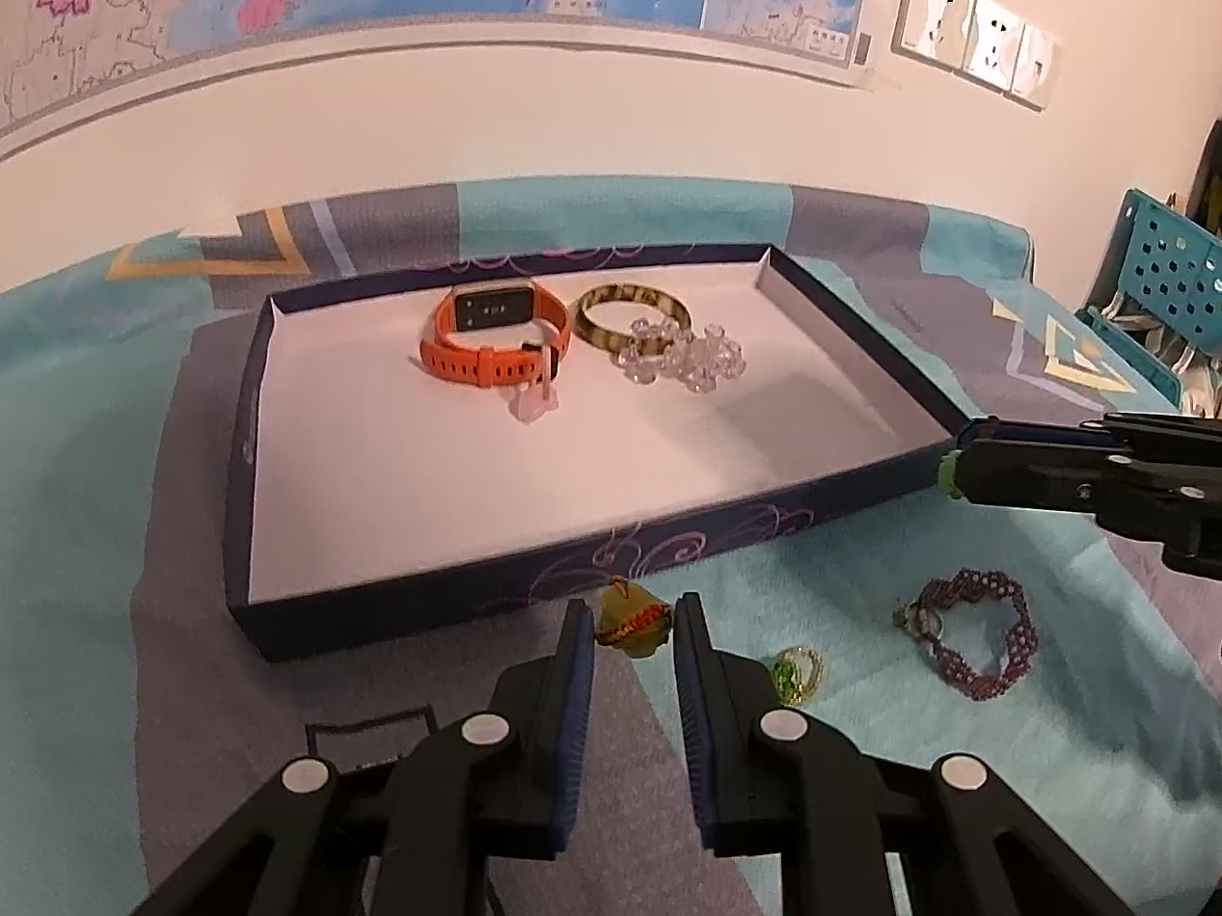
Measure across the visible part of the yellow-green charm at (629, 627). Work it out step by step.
Actual size ≈ 1.4 cm
Edges: (620, 650), (645, 589)
Apparent size = √((645 - 620)² + (650 - 589)²) = 66 px
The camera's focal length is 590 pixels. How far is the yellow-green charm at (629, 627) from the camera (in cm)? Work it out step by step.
Distance = focal length × actual size / apparent size = 590 × 1.4 / 66 = 12.5 cm
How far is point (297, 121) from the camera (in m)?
0.27
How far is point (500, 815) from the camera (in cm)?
6.6
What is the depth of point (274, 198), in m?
0.30
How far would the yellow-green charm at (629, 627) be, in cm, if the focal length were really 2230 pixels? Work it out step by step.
Distance = focal length × actual size / apparent size = 2230 × 1.4 / 66 = 47.3 cm
